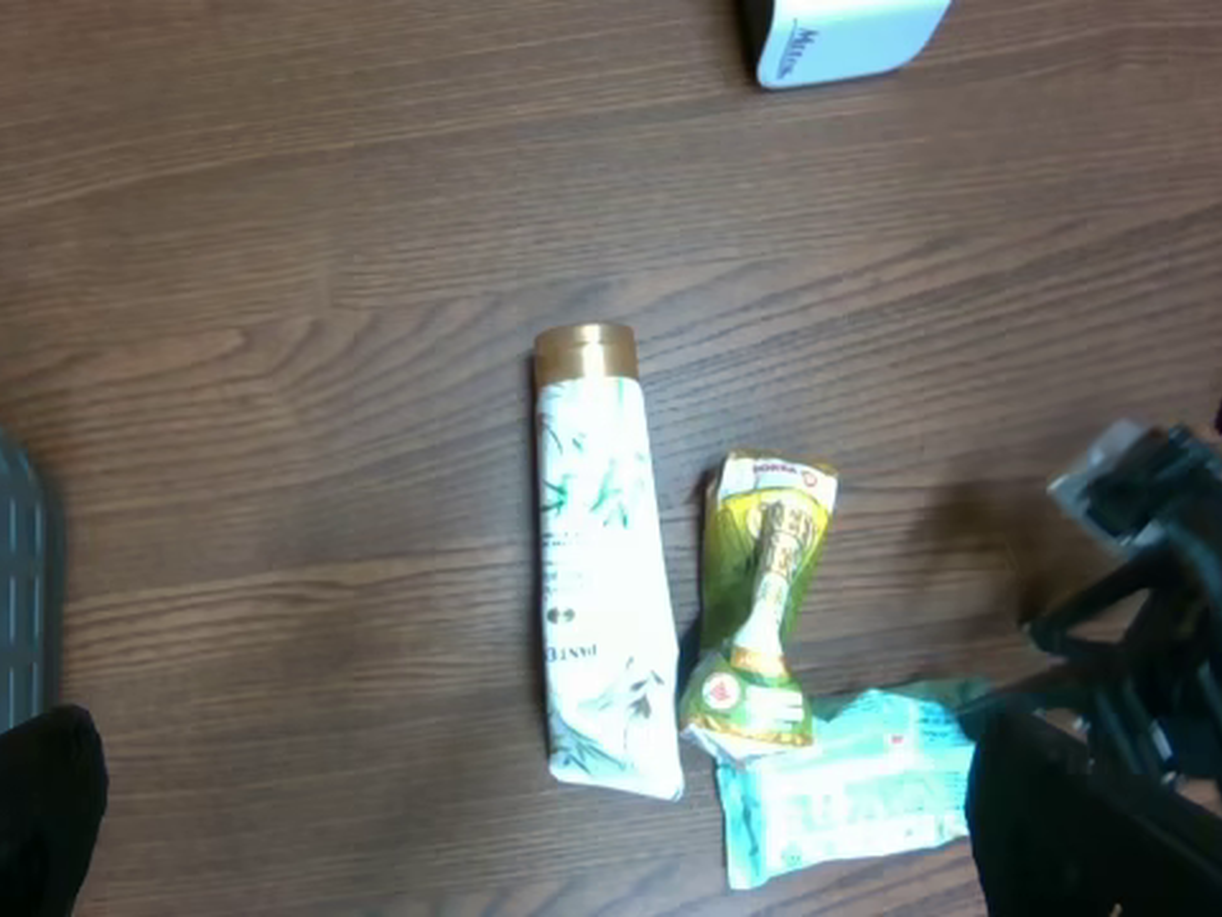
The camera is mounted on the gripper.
What's the z-distance of the pantene tube near column 604, row 589 from the camera? In centimeters, please. Return JSON.
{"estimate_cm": 36.0}
narrower than 11 cm, the pantene tube near column 604, row 589? Return JSON.
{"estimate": true}
From the camera, how far is the gold cap near column 581, row 352? In centimeters, please. Return JSON.
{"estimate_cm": 37.6}
Length of the pantene tube near column 604, row 589 (longest side)? In centimeters, please. Return JSON.
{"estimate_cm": 20.3}
